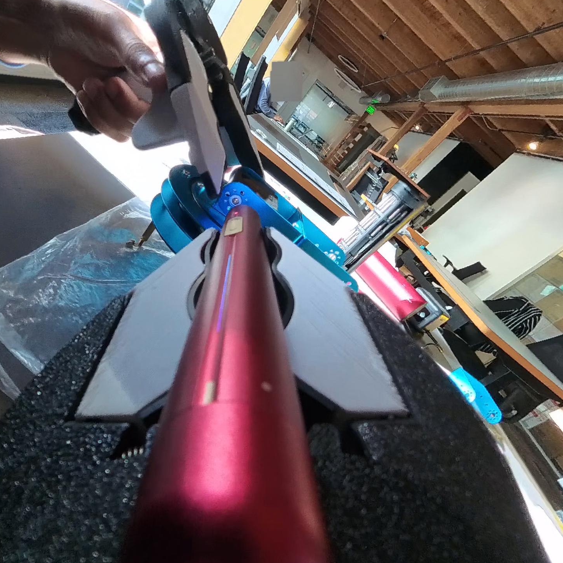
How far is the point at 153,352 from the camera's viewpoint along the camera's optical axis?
7.4 centimetres

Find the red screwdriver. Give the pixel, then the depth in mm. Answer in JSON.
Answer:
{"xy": [227, 415], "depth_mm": 49}

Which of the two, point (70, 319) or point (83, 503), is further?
point (70, 319)

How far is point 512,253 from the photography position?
541.1 cm

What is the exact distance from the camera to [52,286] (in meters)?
0.173

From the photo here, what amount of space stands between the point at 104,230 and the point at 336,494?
0.250 m

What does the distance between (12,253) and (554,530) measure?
542 millimetres

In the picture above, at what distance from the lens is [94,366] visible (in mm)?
69

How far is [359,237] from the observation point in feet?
1.714

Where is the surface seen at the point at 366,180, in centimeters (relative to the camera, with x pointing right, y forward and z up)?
(116.5, 450.6, 144.0)

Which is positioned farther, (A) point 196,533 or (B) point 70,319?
(B) point 70,319

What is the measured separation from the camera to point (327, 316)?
0.292 ft

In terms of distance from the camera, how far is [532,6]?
3.649 metres

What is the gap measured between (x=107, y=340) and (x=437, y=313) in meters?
0.671

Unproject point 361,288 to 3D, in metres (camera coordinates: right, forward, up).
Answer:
(0.149, 0.631, -0.011)

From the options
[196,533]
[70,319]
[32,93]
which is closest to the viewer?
[196,533]

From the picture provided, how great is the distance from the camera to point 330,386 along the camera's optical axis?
71 millimetres

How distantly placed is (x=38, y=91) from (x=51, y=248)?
8.025 feet
